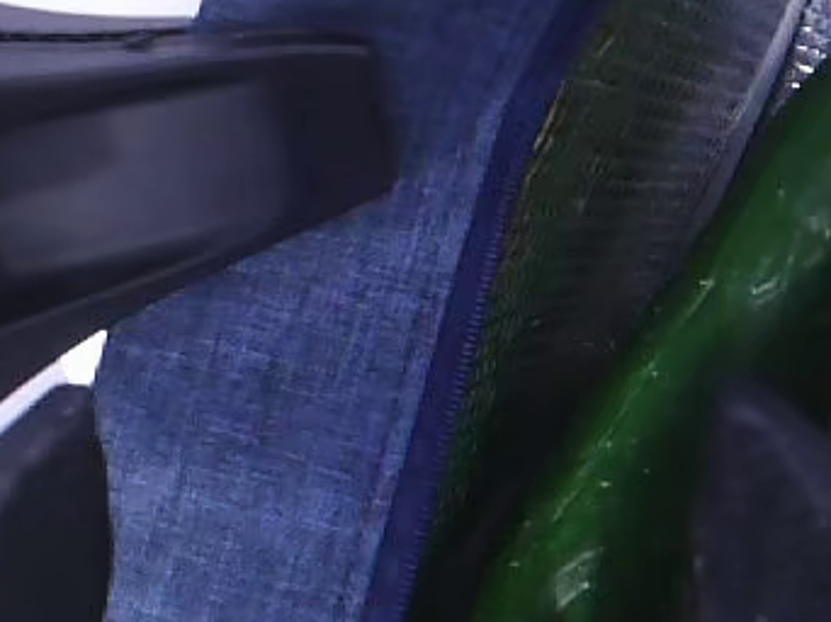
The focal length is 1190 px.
**Question:** Must the end effector translate rightward to align with the cucumber near (715, 351)? Answer yes or no.
**Answer:** Yes.

**Question:** How deep is the cucumber near (715, 351) relative to the fingertips, in the gripper's pointing direction?
**Answer:** Approximately 3.1 inches.

